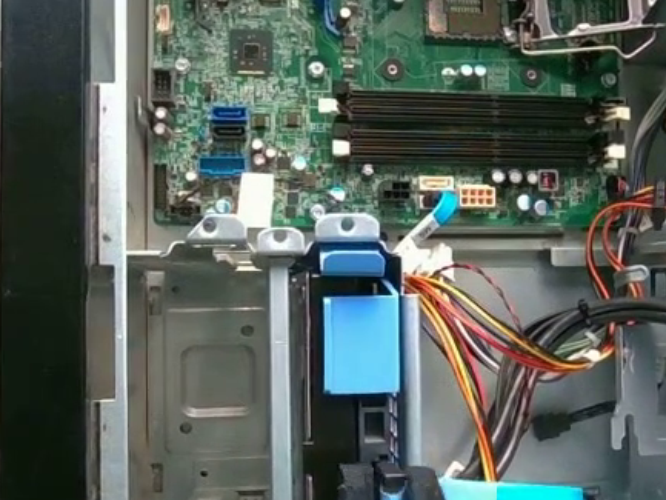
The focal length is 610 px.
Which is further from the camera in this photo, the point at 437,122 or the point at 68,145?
the point at 437,122

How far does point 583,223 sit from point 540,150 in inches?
1.84

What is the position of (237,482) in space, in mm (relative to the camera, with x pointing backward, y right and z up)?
(-310, -49, -119)

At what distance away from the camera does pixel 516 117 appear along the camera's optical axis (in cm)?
31.6

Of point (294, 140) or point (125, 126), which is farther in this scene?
point (294, 140)

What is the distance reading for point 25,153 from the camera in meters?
0.14

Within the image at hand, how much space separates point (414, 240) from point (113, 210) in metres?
0.14

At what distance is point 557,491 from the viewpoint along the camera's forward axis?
0.16 meters

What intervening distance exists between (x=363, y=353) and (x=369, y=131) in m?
0.17

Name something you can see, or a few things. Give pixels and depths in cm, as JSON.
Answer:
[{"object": "disk", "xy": [362, 337], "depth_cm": 16.4}]

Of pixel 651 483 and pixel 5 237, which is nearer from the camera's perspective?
pixel 5 237

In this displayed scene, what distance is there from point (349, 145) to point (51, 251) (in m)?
0.19

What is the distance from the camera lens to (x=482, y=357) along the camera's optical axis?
11.53 inches

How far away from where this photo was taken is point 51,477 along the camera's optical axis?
0.453 feet

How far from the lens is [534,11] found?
319 millimetres

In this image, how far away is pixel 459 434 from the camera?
0.32m

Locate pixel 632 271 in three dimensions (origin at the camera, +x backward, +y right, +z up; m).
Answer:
(-0.291, 0.146, -0.011)

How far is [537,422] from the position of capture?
326 mm
